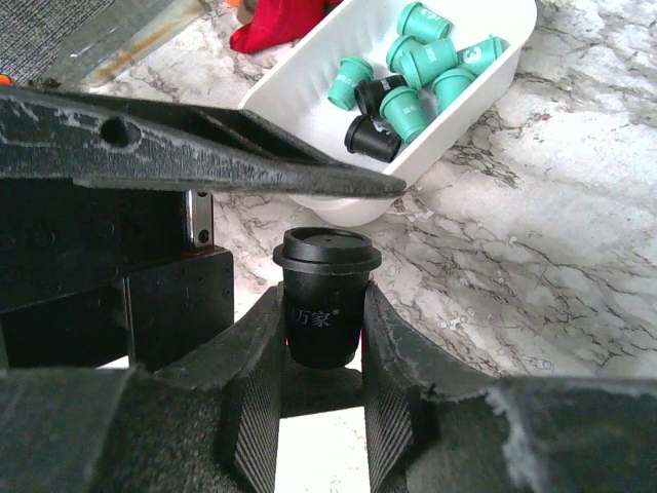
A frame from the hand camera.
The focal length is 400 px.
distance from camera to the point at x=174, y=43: 53 cm
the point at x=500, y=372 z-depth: 7 cm
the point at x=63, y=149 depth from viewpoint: 10 cm
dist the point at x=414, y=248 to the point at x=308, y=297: 21 cm
